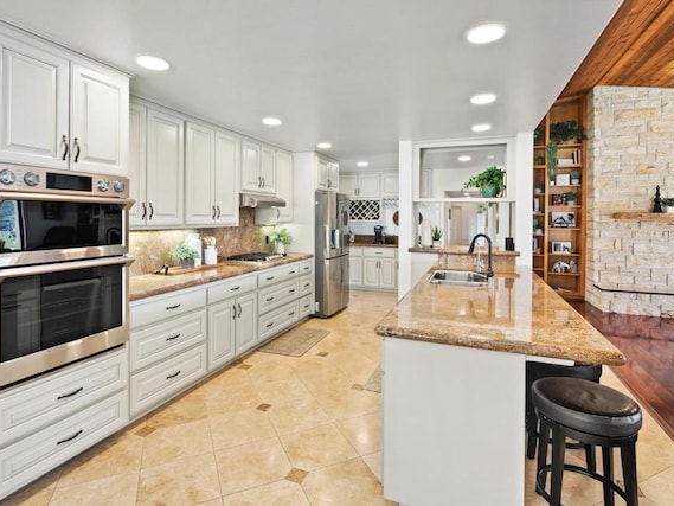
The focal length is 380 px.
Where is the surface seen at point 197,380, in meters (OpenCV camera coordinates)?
(-1.12, 1.03, 3.08)

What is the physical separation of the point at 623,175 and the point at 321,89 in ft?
16.9

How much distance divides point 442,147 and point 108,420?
13.2 ft

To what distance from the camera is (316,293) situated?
5.30 metres

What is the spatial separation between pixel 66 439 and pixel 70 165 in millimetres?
1453

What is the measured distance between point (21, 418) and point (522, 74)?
3.37m

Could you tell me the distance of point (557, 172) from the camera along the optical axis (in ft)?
20.8

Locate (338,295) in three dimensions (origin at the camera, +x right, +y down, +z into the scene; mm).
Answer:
(18, 615, 5524)

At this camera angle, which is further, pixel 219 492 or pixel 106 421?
pixel 106 421

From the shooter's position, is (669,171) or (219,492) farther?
(669,171)

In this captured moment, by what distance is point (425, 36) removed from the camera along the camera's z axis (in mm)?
1964

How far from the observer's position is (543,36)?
6.37 feet

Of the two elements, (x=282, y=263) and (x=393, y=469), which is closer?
(x=393, y=469)

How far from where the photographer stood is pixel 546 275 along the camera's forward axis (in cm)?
646

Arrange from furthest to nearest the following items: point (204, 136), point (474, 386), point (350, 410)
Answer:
point (204, 136)
point (350, 410)
point (474, 386)

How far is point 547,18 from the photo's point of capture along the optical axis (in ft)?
5.82

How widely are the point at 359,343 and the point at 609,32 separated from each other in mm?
4079

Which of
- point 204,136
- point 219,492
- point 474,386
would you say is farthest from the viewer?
point 204,136

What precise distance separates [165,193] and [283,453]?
85.1 inches

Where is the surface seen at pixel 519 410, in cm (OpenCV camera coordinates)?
(74, 63, 154)

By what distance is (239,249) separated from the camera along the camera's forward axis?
4608 millimetres

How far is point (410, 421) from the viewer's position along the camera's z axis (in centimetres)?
169

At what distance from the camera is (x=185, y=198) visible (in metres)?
3.32
